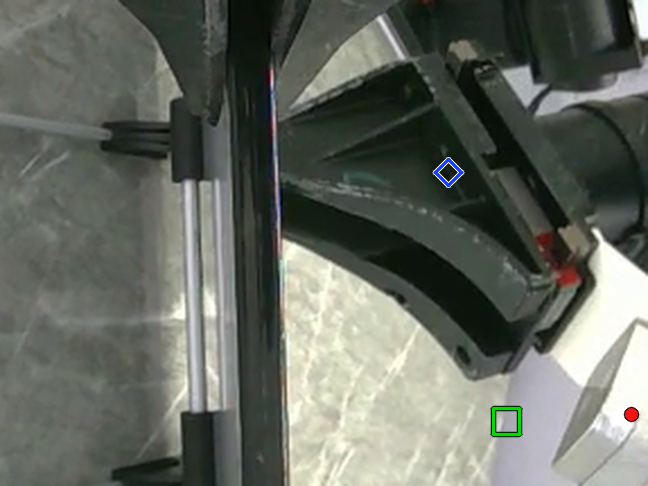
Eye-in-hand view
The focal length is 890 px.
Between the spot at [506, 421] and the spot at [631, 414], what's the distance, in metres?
It's about 0.546 m.
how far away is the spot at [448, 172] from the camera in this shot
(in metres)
Close to 0.305 m.
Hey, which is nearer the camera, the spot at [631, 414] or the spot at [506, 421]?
The spot at [631, 414], I think.
